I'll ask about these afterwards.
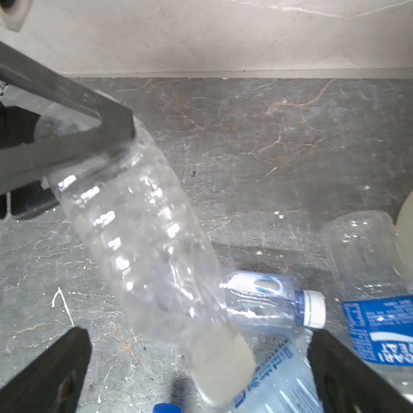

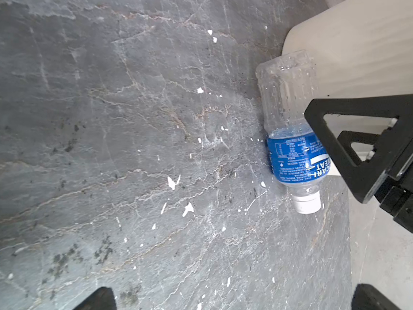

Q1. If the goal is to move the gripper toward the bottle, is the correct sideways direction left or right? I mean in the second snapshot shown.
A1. right

